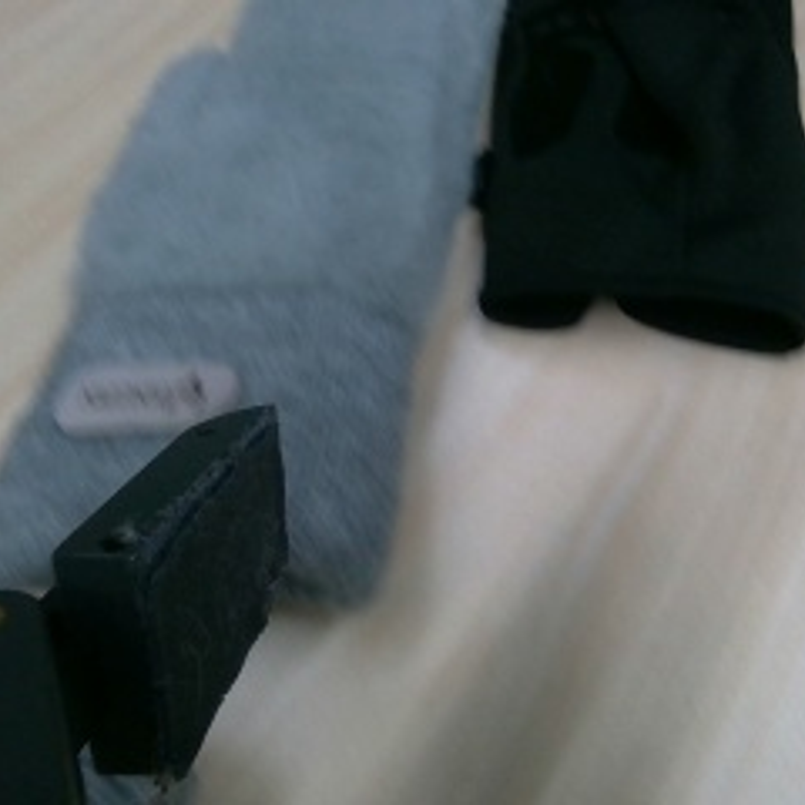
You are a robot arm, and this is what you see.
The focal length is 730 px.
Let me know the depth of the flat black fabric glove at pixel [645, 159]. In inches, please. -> 7.8 inches
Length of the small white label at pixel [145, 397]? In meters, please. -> 0.046 meters
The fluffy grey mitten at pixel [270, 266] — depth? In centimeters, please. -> 19.7 centimeters
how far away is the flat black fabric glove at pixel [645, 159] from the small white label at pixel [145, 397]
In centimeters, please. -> 14.4 centimeters
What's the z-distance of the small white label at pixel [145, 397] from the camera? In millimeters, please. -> 179 millimeters
